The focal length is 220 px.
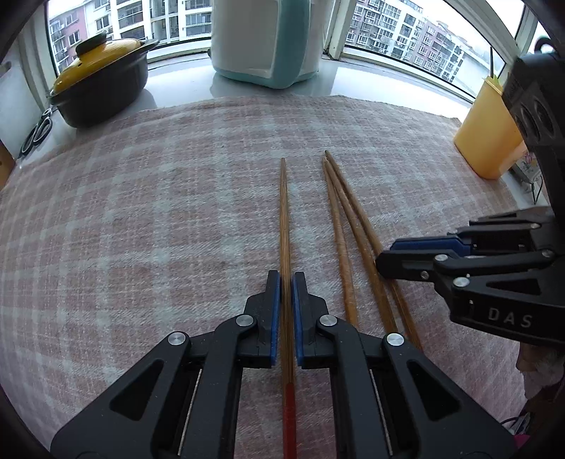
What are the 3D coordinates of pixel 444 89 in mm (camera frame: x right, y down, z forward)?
(555, -460, 483)

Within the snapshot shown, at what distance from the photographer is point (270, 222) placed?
147 millimetres

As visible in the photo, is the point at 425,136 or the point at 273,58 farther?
the point at 425,136

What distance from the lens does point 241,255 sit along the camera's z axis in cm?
13.3

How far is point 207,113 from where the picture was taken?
0.201 meters

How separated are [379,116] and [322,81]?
0.350ft

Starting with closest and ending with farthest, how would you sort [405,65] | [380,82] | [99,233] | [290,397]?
[290,397] → [99,233] → [380,82] → [405,65]

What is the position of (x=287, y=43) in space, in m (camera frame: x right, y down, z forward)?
(0.004, -0.179, 0.162)

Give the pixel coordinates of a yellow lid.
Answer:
(106, 56)

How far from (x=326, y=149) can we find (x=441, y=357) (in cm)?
20.5

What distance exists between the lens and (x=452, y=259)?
0.085 metres

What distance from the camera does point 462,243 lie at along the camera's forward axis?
4.00 inches

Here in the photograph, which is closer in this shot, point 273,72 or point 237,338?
point 237,338

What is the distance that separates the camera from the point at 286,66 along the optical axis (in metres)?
0.189

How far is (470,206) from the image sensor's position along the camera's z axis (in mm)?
191

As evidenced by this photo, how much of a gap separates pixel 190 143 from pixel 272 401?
8.10 inches

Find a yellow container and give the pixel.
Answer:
(487, 138)

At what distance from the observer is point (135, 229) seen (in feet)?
0.426

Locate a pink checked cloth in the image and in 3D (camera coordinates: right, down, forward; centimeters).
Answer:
[141, 212], at (-10.5, -0.8, 13.7)

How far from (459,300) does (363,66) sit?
1.691 ft
